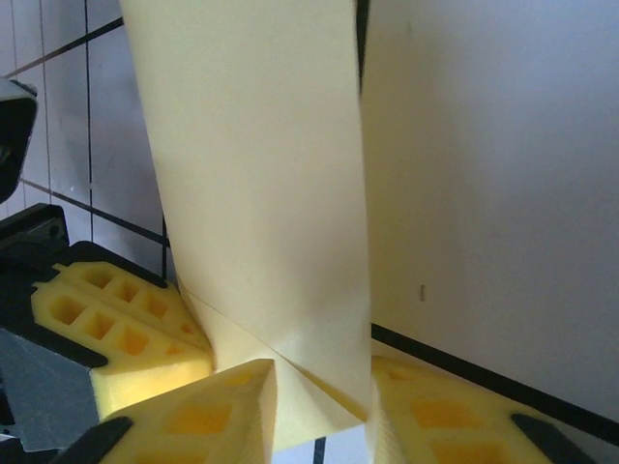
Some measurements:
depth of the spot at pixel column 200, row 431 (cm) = 6
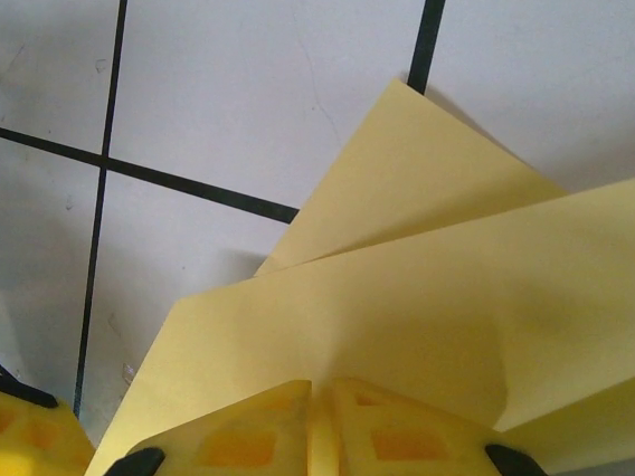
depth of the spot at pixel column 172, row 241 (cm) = 12
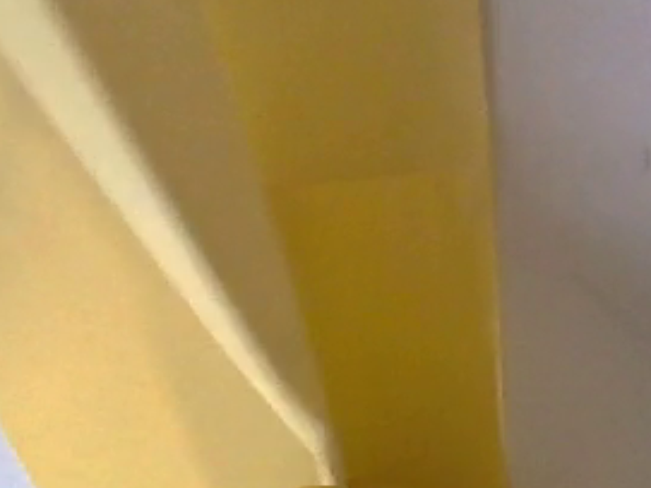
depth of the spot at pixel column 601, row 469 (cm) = 9
